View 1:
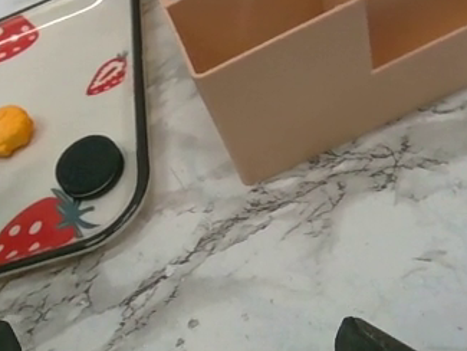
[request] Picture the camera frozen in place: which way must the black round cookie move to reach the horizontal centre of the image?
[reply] right
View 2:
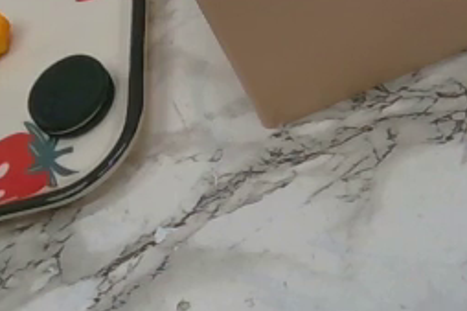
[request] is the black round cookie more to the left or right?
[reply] left
